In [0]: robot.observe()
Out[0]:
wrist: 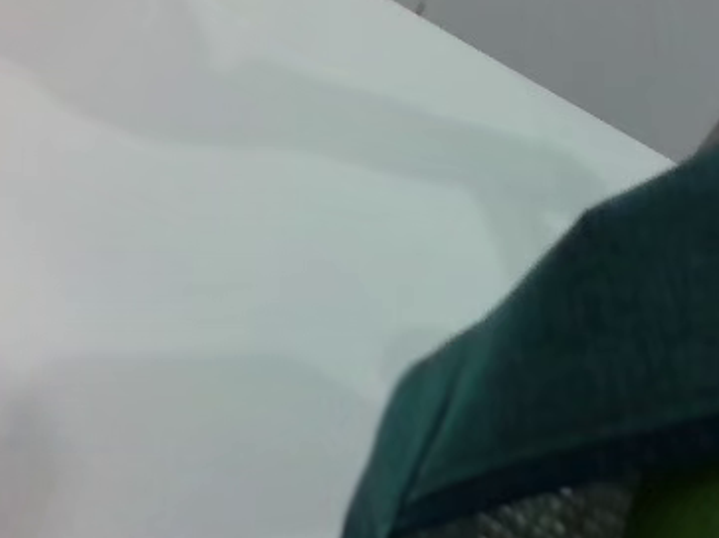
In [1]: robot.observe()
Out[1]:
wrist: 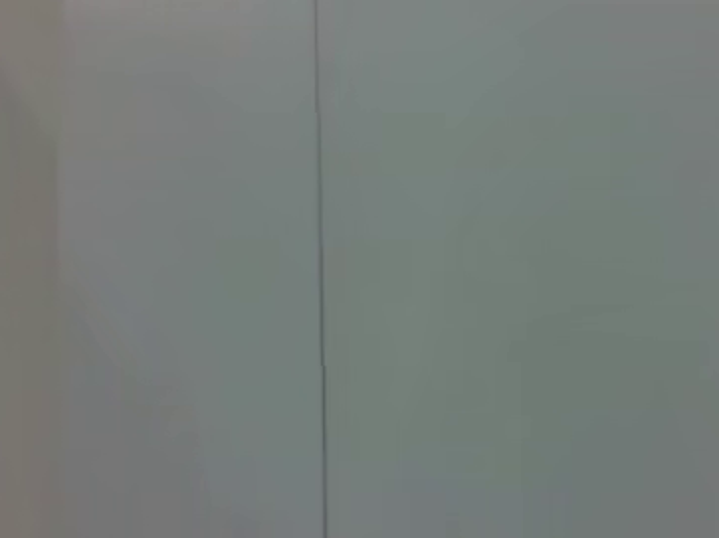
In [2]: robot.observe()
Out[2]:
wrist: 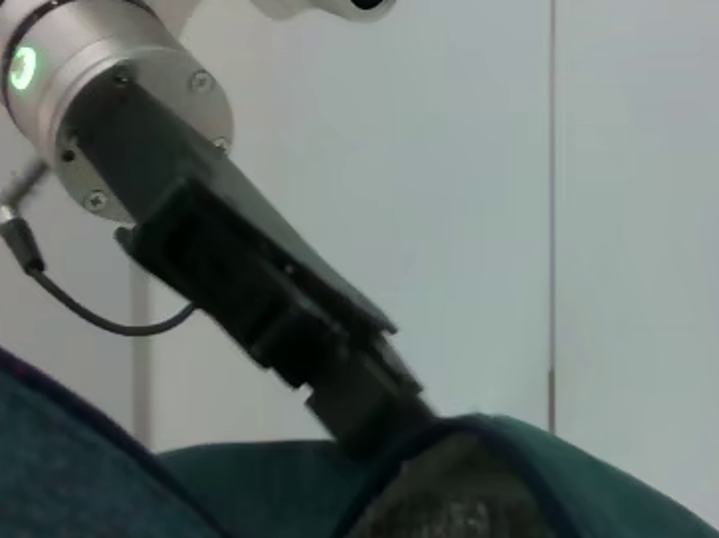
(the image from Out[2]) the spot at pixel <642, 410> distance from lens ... 596 mm
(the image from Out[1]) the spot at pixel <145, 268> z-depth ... 906 mm
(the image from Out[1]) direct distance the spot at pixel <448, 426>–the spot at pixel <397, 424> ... 42 mm
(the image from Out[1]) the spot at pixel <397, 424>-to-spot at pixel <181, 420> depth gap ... 175 mm
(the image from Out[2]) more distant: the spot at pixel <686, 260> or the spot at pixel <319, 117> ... The spot at pixel <319, 117>
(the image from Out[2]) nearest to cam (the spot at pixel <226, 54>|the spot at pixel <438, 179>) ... The spot at pixel <438, 179>
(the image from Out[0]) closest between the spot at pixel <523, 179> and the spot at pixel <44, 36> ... The spot at pixel <44, 36>
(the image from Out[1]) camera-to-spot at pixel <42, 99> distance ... 1112 mm
